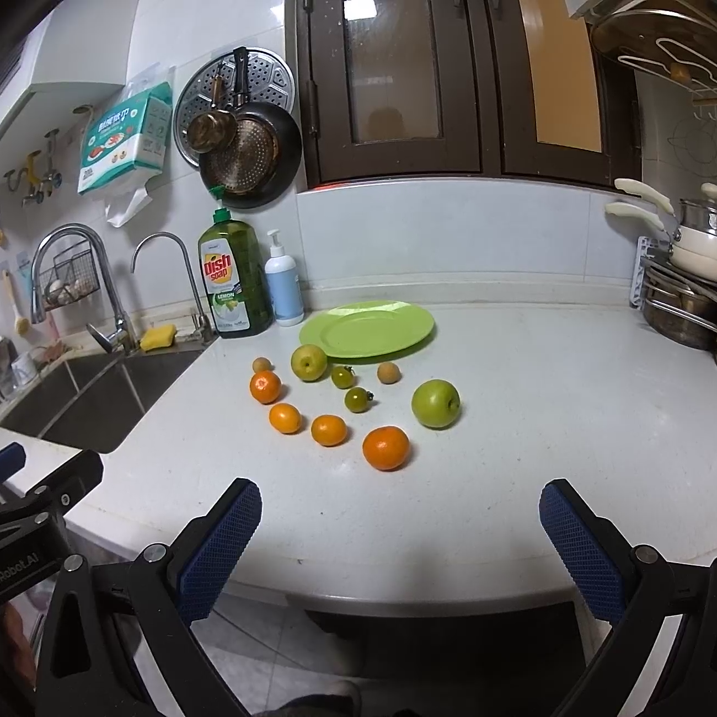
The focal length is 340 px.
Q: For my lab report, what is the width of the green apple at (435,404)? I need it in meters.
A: That'd be about 0.052 m.
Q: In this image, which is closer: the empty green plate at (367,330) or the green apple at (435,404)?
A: Pretty sure it's the green apple.
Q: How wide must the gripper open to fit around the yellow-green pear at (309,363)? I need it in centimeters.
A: About 5.0 cm across.
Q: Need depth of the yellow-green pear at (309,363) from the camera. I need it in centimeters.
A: Looks like 43.2 cm.
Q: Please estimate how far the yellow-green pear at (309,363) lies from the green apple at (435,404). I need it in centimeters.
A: ~18.8 cm
